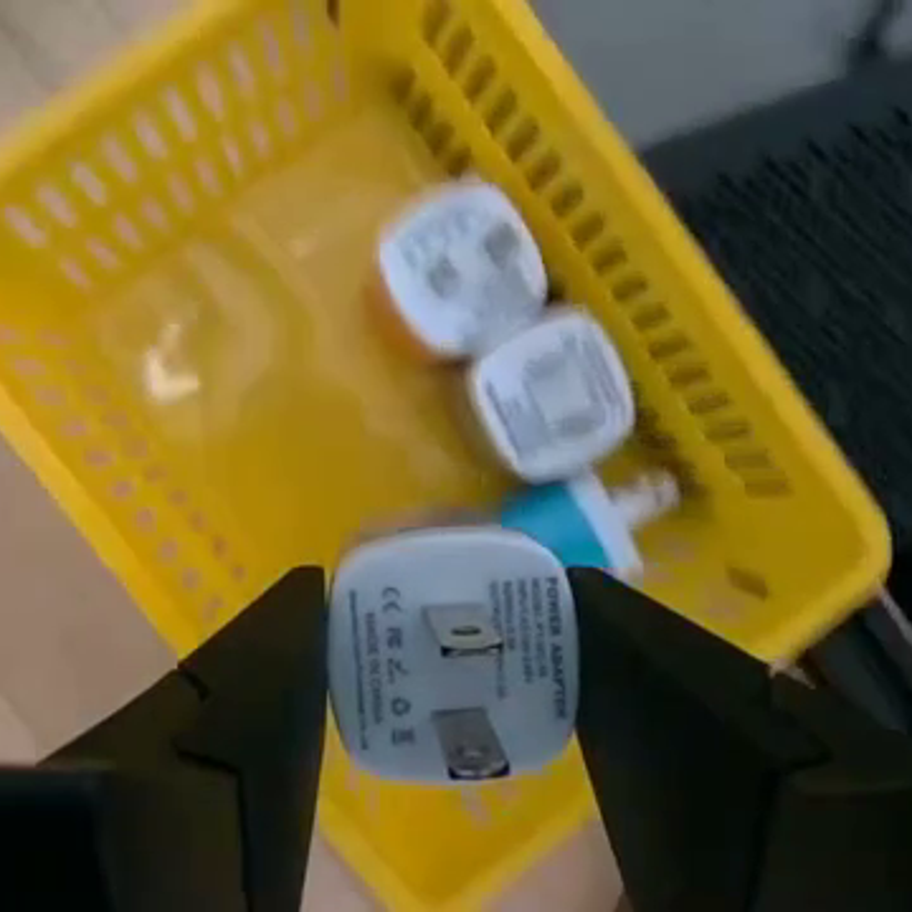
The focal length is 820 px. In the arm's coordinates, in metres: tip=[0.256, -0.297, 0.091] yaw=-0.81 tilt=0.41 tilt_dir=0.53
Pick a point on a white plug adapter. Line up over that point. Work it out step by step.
White plug adapter: pixel (452, 665)
Going straight down, the gripper lands at: (442, 600)
Gap right in the image ≈ -0.002 m
Gap up in the image ≈ -0.005 m
Image right, in the arm's axes = (cos(yaw), sin(yaw)) = (cos(-0.81), sin(-0.81)) = (0.689, -0.724)
Image up, in the arm's axes = (-sin(yaw), cos(yaw)) = (0.724, 0.689)
Move = gap right · image right + gap up · image up = -0.002 · (0.689, -0.724) + (-0.005) · (0.724, 0.689) = (-0.005, -0.002) m
Goal = tip + move = (0.256, -0.297) + (-0.005, -0.002) = (0.251, -0.299) m
Distance to move = √((-0.005)² + (-0.002)²) = 0.005 m
Lined up before moving (within 0.02 m)? 0.005 < 0.02, so yes
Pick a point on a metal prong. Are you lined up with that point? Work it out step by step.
Metal prong: pixel (475, 746)
Going straight down, the gripper lands at: (442, 600)
Gap right in the image ≈ 0.001 m
Gap up in the image ≈ -0.015 m
Image right, in the arm's axes = (cos(yaw), sin(yaw)) = (cos(-0.81), sin(-0.81)) = (0.689, -0.724)
Image up, in the arm's axes = (-sin(yaw), cos(yaw)) = (0.724, 0.689)
Move = gap right · image right + gap up · image up = 0.001 · (0.689, -0.724) + (-0.015) · (0.724, 0.689) = (-0.010, -0.011) m
Goal = tip + move = (0.256, -0.297) + (-0.010, -0.011) = (0.246, -0.308) m
Distance to move = √((-0.010)² + (-0.011)²) = 0.015 m
Lined up (within 0.02 m)? 0.015 < 0.02, so yes
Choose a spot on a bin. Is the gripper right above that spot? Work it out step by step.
Bin: pixel (183, 330)
Going straight down, the gripper lands at: (442, 600)
Gap right in the image ≈ -0.044 m
Gap up in the image ≈ 0.053 m
Image right, in the arm's axes = (cos(yaw), sin(yaw)) = (cos(-0.81), sin(-0.81)) = (0.689, -0.724)
Image up, in the arm's axes = (-sin(yaw), cos(yaw)) = (0.724, 0.689)
Move = gap right · image right + gap up · image up = -0.044 · (0.689, -0.724) + 0.053 · (0.724, 0.689) = (0.008, 0.068) m
Goal = tip + move = (0.256, -0.297) + (0.008, 0.068) = (0.264, -0.229) m
Distance to move = √(0.008² + 0.068²) = 0.068 m
Lined up (within 0.02 m)? 0.068 ≥ 0.02, so no
